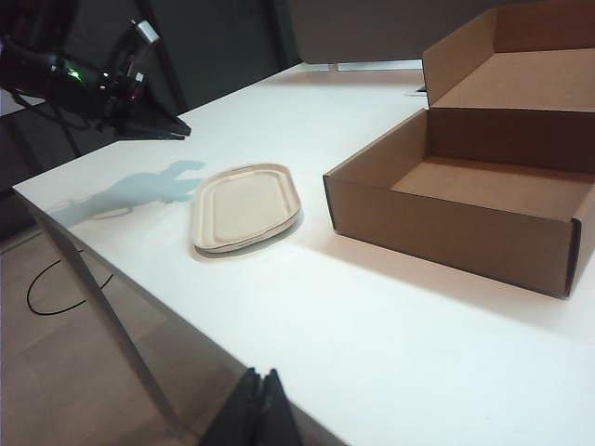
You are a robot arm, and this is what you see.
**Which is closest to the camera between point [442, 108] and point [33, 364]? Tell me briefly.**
Between point [33, 364] and point [442, 108], the nearer to the camera turns out to be point [442, 108].

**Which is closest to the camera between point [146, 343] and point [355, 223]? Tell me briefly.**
Between point [355, 223] and point [146, 343], the nearer to the camera turns out to be point [355, 223].

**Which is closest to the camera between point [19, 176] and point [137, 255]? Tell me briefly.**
Between point [137, 255] and point [19, 176], the nearer to the camera turns out to be point [137, 255].

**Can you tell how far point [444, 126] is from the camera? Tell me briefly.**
From where the picture was taken, point [444, 126] is about 0.465 metres away.

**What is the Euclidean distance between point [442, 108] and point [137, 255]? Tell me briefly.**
Taking depth into account, point [442, 108] and point [137, 255] are 0.369 metres apart.

